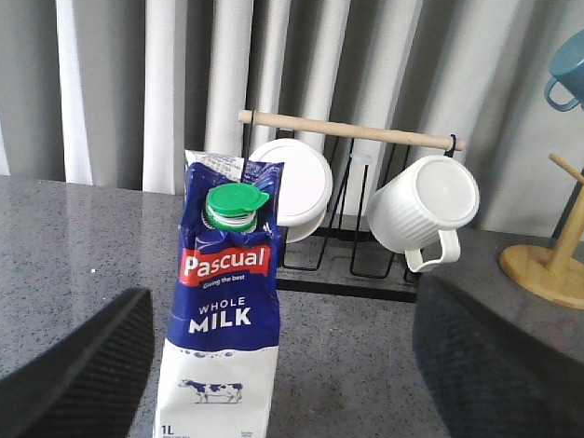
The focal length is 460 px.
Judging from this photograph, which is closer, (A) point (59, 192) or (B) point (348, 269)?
(B) point (348, 269)

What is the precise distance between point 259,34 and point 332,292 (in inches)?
13.11

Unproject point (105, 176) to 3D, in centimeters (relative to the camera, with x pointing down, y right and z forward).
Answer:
(-6.1, -26.5, 65.3)

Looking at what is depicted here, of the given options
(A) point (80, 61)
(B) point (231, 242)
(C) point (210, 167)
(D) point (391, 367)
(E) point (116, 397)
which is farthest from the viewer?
(A) point (80, 61)

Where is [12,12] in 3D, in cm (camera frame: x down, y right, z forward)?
(-25.1, -34.0, 55.0)

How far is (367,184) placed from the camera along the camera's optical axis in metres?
0.668

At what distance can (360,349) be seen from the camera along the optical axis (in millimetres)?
442

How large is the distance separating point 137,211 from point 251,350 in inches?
15.45

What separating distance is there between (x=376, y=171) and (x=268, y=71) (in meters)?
0.211

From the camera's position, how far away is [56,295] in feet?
1.471

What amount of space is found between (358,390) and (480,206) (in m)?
0.446

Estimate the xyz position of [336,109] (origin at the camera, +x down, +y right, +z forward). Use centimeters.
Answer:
(-15.4, 6.3, 63.7)

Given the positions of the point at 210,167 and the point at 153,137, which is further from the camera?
the point at 153,137

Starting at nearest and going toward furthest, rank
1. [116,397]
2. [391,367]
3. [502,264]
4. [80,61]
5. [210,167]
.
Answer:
[116,397], [210,167], [391,367], [80,61], [502,264]

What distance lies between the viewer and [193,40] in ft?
1.886

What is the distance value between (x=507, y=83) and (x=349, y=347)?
1.517 feet

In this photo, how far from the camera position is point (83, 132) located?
1.992 feet

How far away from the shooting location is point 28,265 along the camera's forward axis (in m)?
0.481

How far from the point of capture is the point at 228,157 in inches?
11.42

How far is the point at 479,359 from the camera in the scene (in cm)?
8.3

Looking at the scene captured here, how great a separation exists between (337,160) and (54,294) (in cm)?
39.3

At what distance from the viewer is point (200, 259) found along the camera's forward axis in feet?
0.791

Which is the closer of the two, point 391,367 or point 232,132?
point 391,367
